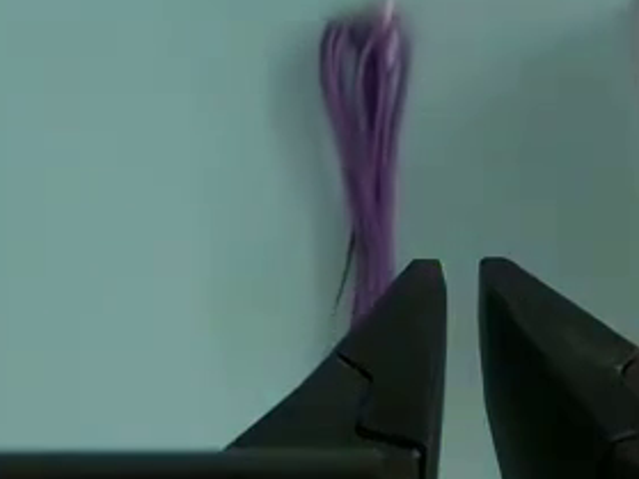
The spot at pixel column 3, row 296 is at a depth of 289 millimetres.
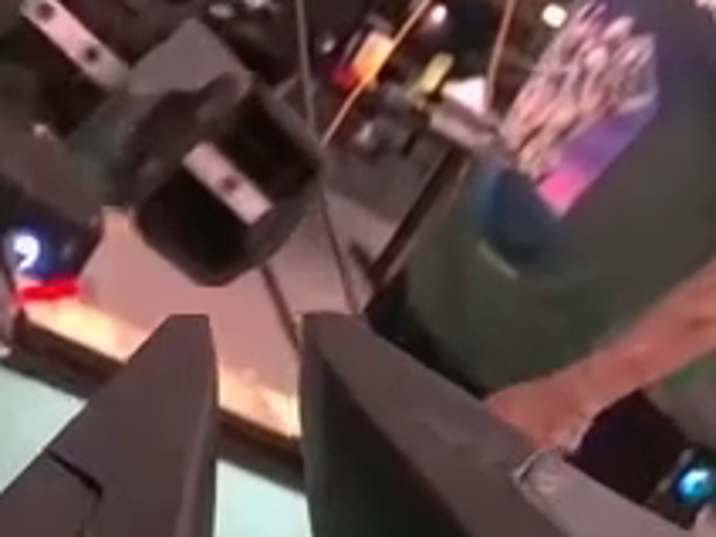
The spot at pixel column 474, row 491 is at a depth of 72 millimetres.
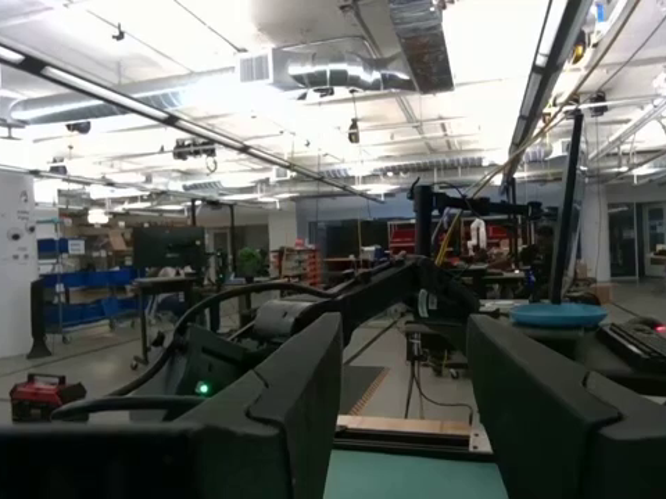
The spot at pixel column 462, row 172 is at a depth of 6098 millimetres.
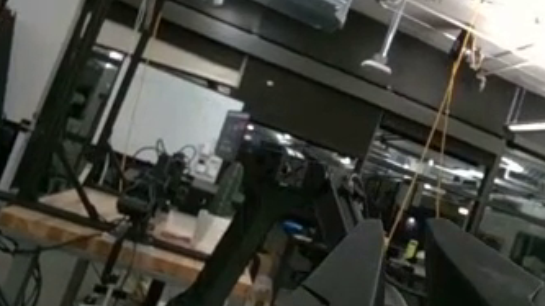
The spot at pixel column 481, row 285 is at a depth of 70 millimetres.
